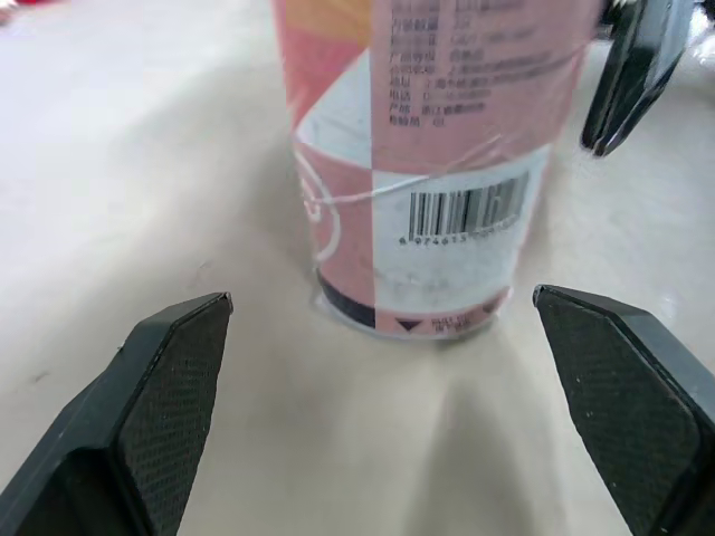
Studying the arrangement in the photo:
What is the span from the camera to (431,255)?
0.10m

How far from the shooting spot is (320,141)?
8.8 cm

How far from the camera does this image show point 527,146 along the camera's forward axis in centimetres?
8.3

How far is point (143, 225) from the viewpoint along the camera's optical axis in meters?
0.17

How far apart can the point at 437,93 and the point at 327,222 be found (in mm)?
41

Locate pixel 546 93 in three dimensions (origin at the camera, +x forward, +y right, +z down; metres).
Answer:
(0.076, 0.033, -0.030)

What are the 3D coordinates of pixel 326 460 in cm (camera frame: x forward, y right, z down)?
(10.4, -0.7, 4.6)

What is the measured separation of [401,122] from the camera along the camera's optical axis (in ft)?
0.25

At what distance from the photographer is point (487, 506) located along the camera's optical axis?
0.10 m

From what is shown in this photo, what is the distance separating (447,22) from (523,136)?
0.087ft

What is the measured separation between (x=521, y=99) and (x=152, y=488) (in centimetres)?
8.5

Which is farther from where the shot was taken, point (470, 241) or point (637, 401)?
point (470, 241)

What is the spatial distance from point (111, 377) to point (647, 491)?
0.08 m

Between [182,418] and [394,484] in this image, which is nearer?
[182,418]

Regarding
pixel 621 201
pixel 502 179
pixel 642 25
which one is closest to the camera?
pixel 502 179

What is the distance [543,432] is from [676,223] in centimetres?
10.1

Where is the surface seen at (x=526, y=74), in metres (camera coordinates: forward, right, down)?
(0.071, 0.028, -0.032)

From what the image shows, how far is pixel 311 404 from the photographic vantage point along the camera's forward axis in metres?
0.12

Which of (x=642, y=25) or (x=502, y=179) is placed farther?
(x=642, y=25)

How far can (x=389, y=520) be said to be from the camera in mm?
95

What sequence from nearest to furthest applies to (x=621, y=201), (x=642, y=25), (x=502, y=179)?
1. (x=502, y=179)
2. (x=642, y=25)
3. (x=621, y=201)

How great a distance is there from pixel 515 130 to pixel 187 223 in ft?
0.44

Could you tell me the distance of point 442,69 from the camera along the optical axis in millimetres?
69
